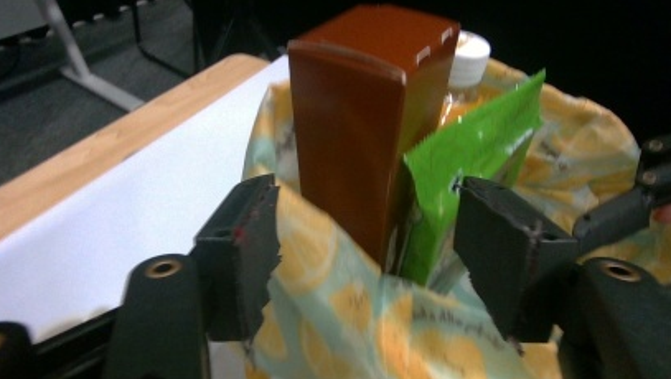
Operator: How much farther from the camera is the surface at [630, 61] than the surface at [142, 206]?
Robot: Around 497 millimeters.
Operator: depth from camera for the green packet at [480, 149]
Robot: Around 173 millimeters.
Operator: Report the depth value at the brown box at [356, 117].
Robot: Around 145 millimeters.
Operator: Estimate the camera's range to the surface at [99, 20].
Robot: Around 1920 millimeters.
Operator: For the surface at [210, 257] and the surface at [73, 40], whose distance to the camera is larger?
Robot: The surface at [73, 40].
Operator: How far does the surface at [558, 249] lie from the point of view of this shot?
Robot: Around 68 millimeters.
